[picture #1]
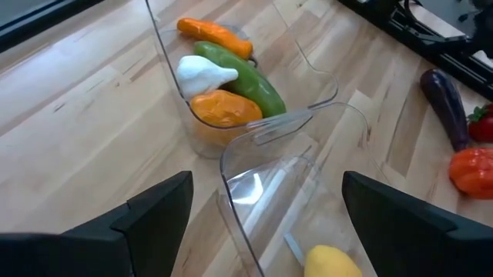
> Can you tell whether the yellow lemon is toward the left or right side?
right
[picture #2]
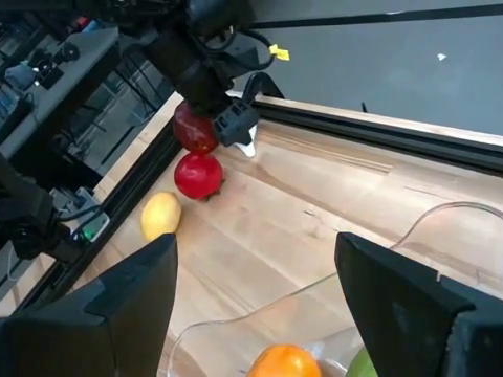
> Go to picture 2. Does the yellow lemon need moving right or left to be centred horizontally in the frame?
right
